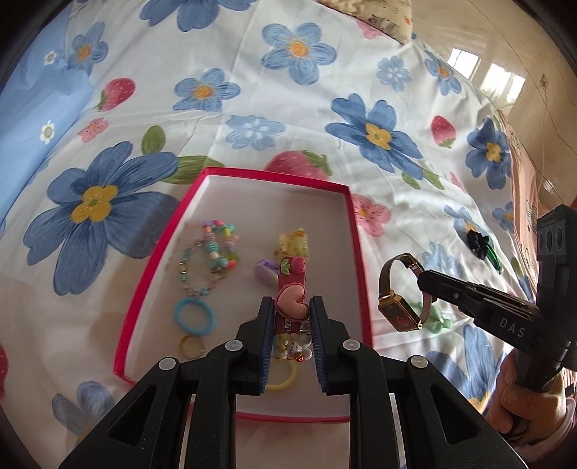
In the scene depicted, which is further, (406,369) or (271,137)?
(271,137)

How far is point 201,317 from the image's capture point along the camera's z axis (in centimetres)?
18.8

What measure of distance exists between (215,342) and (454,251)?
398 mm

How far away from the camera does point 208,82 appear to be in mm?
359

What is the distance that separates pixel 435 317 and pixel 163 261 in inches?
11.94

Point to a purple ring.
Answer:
(266, 271)

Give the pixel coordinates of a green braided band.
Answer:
(492, 254)

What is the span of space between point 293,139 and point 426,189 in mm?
310

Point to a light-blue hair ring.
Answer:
[195, 316]

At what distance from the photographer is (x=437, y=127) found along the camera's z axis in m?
0.513

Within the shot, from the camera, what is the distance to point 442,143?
537 mm

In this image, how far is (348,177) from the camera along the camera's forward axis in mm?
357

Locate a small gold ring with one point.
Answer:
(192,345)

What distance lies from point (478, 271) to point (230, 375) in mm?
449

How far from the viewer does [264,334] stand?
0.089 metres

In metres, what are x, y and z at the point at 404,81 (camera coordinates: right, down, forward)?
(0.310, -0.458, 0.428)

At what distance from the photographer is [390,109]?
1.577 ft

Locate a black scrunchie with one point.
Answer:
(476, 242)

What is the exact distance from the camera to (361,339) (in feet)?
0.605

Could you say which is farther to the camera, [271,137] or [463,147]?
[463,147]

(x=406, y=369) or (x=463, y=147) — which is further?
(x=463, y=147)

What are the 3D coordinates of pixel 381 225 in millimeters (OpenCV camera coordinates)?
(133, -32, 315)

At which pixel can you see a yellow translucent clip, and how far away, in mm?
(293, 240), 234 mm
